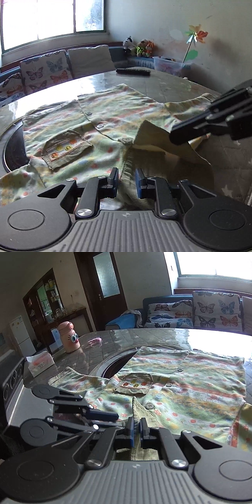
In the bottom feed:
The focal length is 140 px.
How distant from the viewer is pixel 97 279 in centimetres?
238.1

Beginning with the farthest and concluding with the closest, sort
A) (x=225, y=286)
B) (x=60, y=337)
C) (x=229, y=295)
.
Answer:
1. (x=225, y=286)
2. (x=229, y=295)
3. (x=60, y=337)

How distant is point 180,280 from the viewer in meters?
1.945

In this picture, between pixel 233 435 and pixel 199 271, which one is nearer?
pixel 233 435

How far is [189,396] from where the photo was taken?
258 mm

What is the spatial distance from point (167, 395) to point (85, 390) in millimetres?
203

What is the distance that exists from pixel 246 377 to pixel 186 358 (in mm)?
177

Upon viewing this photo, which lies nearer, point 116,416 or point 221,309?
point 116,416

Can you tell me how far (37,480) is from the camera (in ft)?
0.123

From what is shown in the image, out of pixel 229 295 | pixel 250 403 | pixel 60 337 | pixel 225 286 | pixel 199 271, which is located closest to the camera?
pixel 250 403

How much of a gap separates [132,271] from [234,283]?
167.7 cm

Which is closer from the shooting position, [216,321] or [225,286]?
[216,321]

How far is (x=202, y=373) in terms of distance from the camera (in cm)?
30.5

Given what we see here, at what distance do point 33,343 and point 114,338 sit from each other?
486.7 cm

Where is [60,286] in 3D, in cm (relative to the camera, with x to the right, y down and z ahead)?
(-152.8, -211.8, 255.6)

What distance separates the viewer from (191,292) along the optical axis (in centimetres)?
170.4

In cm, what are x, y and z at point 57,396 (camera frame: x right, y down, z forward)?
(-10.9, 2.8, 20.8)

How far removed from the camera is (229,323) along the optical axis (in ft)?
4.102

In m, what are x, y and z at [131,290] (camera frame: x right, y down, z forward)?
(0.057, -1.397, 1.981)

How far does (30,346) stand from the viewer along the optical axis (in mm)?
3860

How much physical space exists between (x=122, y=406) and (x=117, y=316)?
8.869 feet

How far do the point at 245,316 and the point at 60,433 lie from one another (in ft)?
6.326

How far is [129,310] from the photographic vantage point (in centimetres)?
183.1
